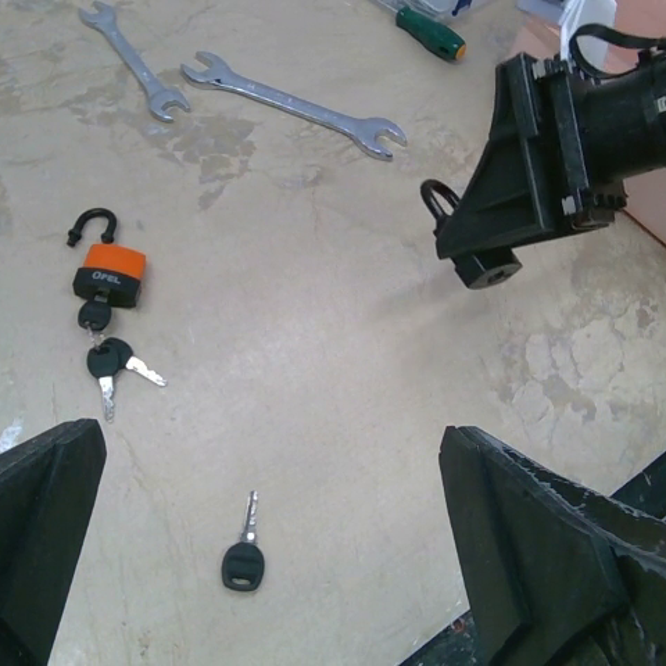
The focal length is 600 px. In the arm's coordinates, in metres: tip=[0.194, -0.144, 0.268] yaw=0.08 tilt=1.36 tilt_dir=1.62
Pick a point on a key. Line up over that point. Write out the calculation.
Key: pixel (242, 569)
Where the gripper would land: (225, 578)
Offset right in the picture ≈ 0.010 m
Offset up in the picture ≈ 0.005 m
Picture right, in the arm's axes = (cos(yaw), sin(yaw)) = (cos(0.08), sin(0.08)) = (0.997, 0.080)
Picture up, in the arm's axes = (-sin(yaw), cos(yaw)) = (-0.080, 0.997)
Move = offset right × picture right + offset up × picture up = 0.010 × (0.997, 0.080) + 0.005 × (-0.080, 0.997) = (0.010, 0.006) m
Target = tip + move = (0.194, -0.144) + (0.010, 0.006) = (0.204, -0.138) m
Distance to move = √(0.010² + 0.006²) = 0.012 m
Lined up before the move (within 0.02 m)? 0.012 < 0.02, so yes
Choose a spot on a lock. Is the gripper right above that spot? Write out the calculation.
Lock: pixel (107, 280)
Where the gripper would land: (225, 578)
Offset right in the picture ≈ -0.097 m
Offset up in the picture ≈ 0.193 m
Picture right, in the arm's axes = (cos(yaw), sin(yaw)) = (cos(0.08), sin(0.08)) = (0.997, 0.080)
Picture up, in the arm's axes = (-sin(yaw), cos(yaw)) = (-0.080, 0.997)
Move = offset right × picture right + offset up × picture up = -0.097 × (0.997, 0.080) + 0.193 × (-0.080, 0.997) = (-0.112, 0.185) m
Target = tip + move = (0.194, -0.144) + (-0.112, 0.185) = (0.082, 0.041) m
Distance to move = √((-0.112)² + 0.185²) = 0.216 m
Lined up (within 0.02 m)? 0.216 ≥ 0.02, so no
